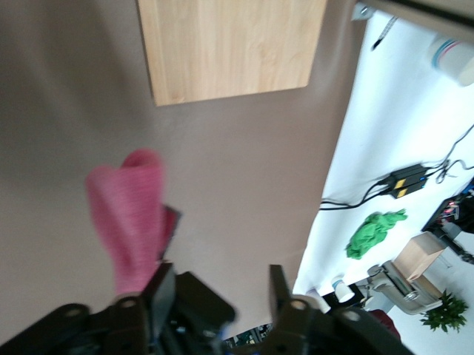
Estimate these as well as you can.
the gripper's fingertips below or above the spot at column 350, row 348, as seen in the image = Above
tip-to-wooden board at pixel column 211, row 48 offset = Left 3 centimeters, up 21 centimeters and forward 23 centimeters
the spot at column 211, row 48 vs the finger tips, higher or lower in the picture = Higher
